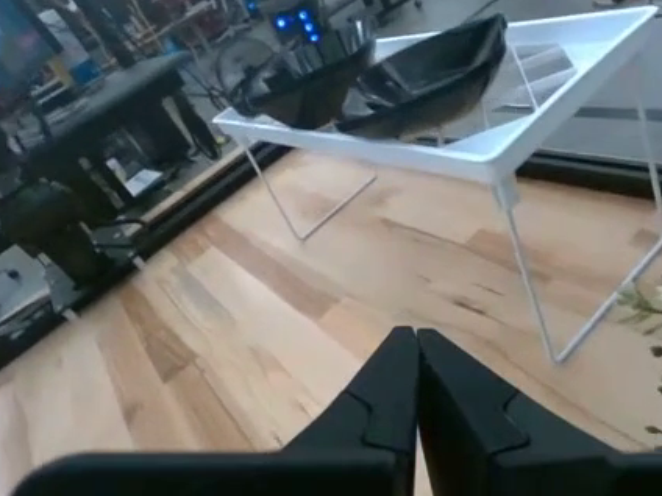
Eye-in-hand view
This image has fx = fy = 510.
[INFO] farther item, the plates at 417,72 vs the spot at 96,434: spot at 96,434
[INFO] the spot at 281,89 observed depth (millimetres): 332
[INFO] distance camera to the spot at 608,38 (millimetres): 255
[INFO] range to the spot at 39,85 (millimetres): 1065
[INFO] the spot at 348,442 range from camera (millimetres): 60
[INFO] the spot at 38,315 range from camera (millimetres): 653
